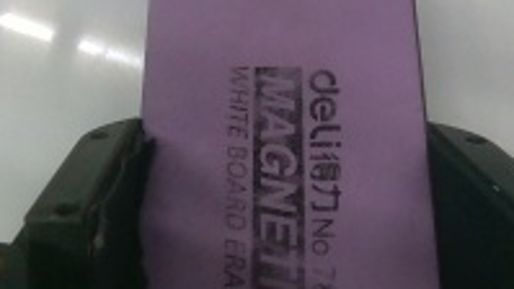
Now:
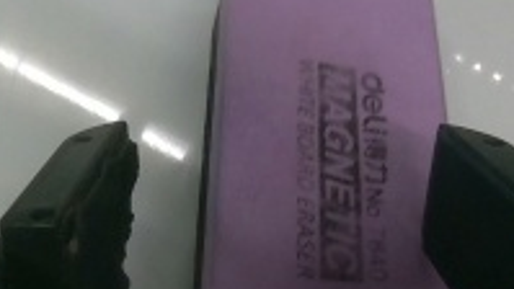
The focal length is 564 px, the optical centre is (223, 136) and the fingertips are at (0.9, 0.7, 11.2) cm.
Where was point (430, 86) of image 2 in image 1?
[402, 74]
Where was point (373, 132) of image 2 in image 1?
[323, 146]
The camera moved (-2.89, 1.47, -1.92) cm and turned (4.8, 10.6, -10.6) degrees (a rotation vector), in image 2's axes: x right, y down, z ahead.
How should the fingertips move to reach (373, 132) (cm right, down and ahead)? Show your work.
In image 1: (323, 146)
Lens distortion: small
With the camera's turn undone = (323, 146) rotated by (-4.8, -10.6, 10.6) degrees = (211, 201)
Disparity in x = 211 − 373 = -162 px
Pixels from centre = 211 − 223 = -12 px
Depth = (focal length × move right − pixels from centre × move ahead) ÷ disparity = (564 × (-2.89) − (-12) × (-1.92)) ÷ (-162) = (-1629.96 − 23.04) ÷ (-162) = -1653 ÷ (-162) = 10.2 cm
Right of the camera = (x − centre x) × depth ÷ focal length = (373 − 223) × 10.2 ÷ 564 = 2.7 cm
Down from the camera = (y − centre y) × depth ÷ focal length = (132 − 136) × 10.2 ÷ 564 = -0.1 cm
Offset = (right, down, depth) − fingertips = (2.7, -0.1, 10.2) − (0.9, 0.7, 11.2) = (1.8, -0.8, -1.0) cm
Between the fingers? maybe
